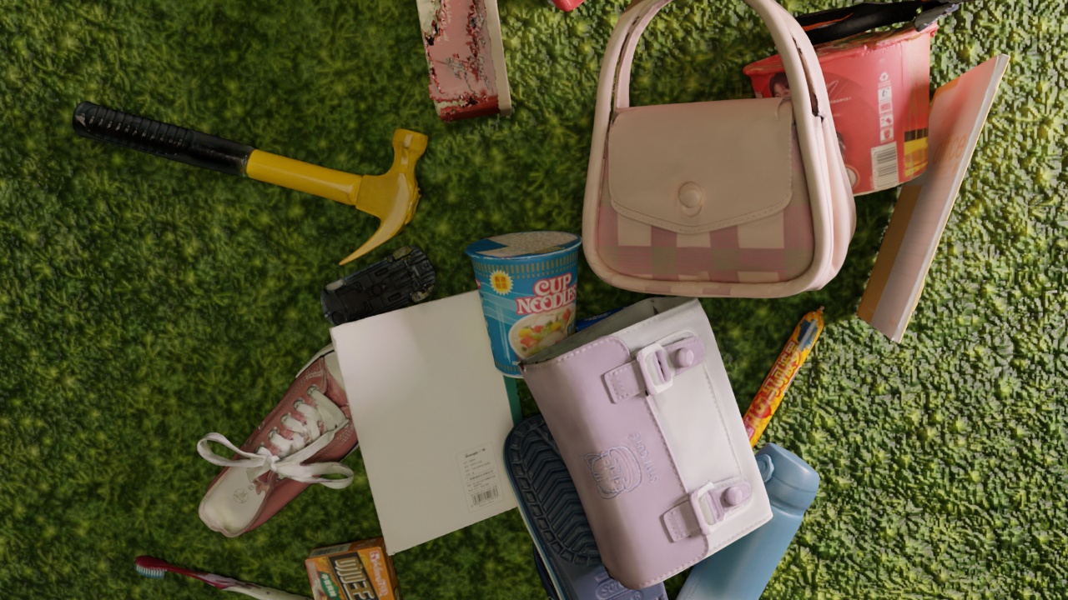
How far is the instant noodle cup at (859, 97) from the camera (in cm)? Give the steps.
Endpoints: (743, 72), (929, 72)
Physical span ≈ 14.5 cm
Apparent span = 929 - 743 = 186 px
Focal length ≈ 770 px
Distance from the camera = focal length * physical span / apparent span = 770 * 14.5 / 186 = 60.0 cm
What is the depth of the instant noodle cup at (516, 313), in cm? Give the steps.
Endpoints: (518, 232), (518, 378)
Physical span ≈ 12.4 cm
Apparent span = 378 - 232 = 146 px
Distance from the camera = focal length * physical span / apparent span = 770 * 12.4 / 146 = 65.4 cm
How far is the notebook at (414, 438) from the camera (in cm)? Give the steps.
Endpoints: (410, 306), (468, 526)
Physical span ≈ 20.1 cm
Apparent span = sqrt((468 - 410)^2 + (526 - 306)^2) = 228 px
Distance from the camera = focal length * physical span / apparent span = 770 * 20.1 / 228 = 67.9 cm
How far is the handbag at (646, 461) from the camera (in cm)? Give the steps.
Endpoints: (604, 319), (705, 558)
Physical span ≈ 20.8 cm
Apparent span = sqrt((705 - 604)^2 + (558 - 319)^2) = 259 px
Distance from the camera = focal length * physical span / apparent span = 770 * 20.8 / 259 = 61.8 cm
